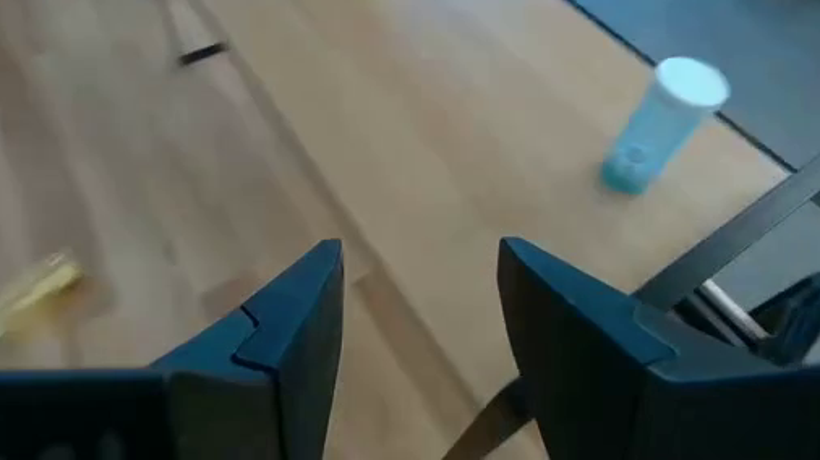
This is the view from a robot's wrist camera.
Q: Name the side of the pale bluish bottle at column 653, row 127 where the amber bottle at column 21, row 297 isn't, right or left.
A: right
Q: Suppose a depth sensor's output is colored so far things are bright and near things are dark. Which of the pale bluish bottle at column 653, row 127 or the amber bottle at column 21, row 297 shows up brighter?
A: the amber bottle
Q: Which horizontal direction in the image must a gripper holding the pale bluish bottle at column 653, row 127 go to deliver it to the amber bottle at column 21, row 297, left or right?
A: left
